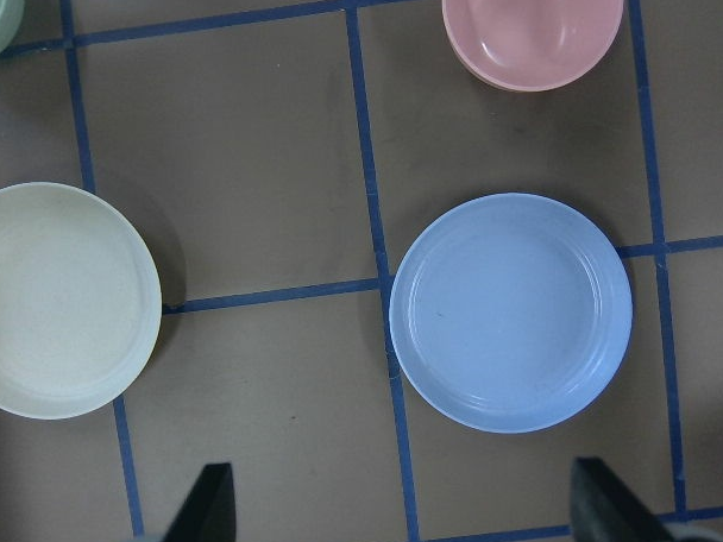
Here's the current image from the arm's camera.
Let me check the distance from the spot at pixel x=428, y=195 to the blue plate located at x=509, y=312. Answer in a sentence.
The real-world distance between the spot at pixel x=428, y=195 and the blue plate located at x=509, y=312 is approximately 12.2 cm.
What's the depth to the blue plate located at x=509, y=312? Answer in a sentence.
The blue plate located at x=509, y=312 has a depth from the camera of 47.8 cm.
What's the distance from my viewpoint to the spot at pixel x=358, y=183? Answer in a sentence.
Seen from the camera, the spot at pixel x=358, y=183 lies at a depth of 48.1 cm.
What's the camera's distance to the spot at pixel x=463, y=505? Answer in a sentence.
The camera is separated from the spot at pixel x=463, y=505 by 49.4 cm.
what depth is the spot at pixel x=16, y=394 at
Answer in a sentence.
The spot at pixel x=16, y=394 has a depth from the camera of 47.7 cm.
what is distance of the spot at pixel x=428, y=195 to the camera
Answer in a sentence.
From the lens, the spot at pixel x=428, y=195 is about 48.0 cm away.
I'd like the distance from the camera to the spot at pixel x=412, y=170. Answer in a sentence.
In this image, the depth of the spot at pixel x=412, y=170 is roughly 47.9 cm.
